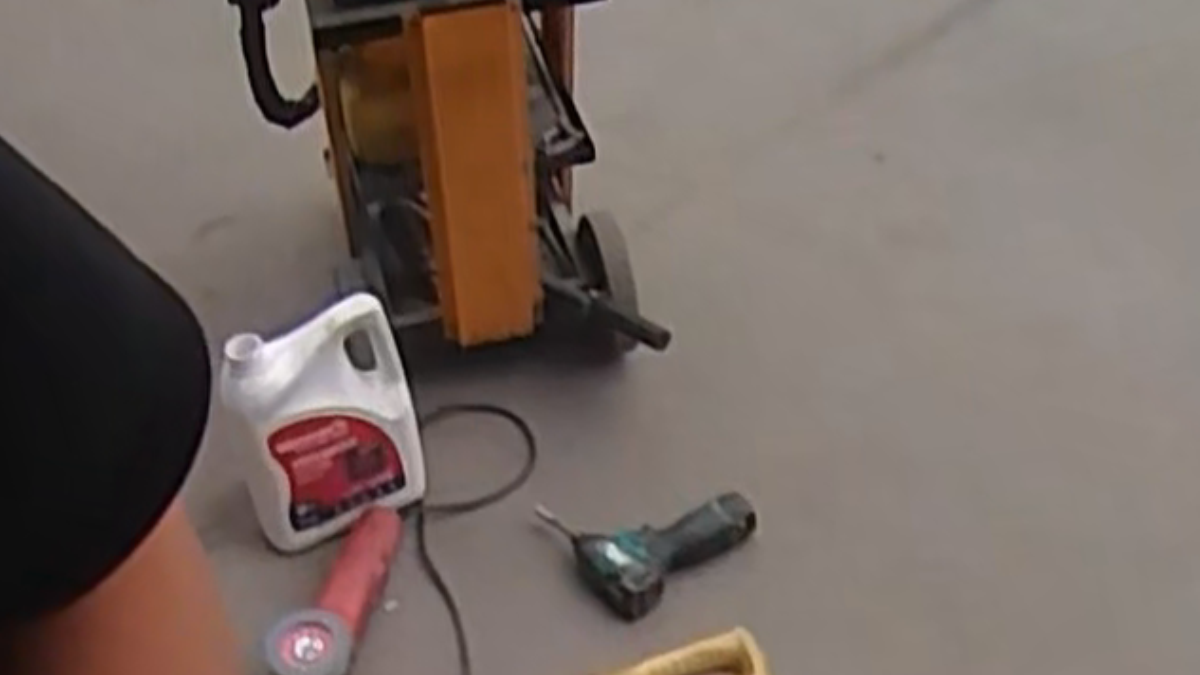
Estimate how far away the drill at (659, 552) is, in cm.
164.4
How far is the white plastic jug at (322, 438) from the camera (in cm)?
165.5
